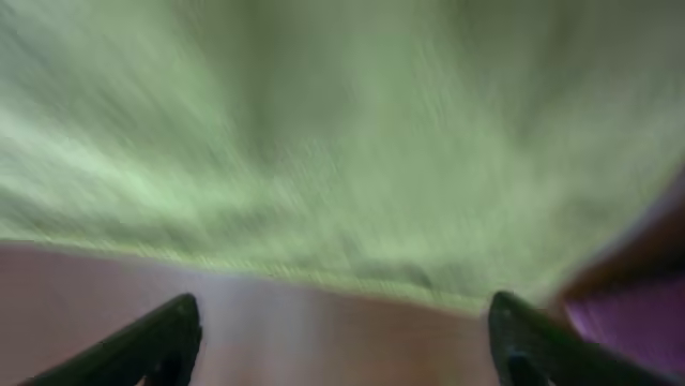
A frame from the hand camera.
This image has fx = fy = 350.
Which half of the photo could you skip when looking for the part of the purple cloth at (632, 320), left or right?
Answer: Left
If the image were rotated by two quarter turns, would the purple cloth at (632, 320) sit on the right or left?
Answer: Left
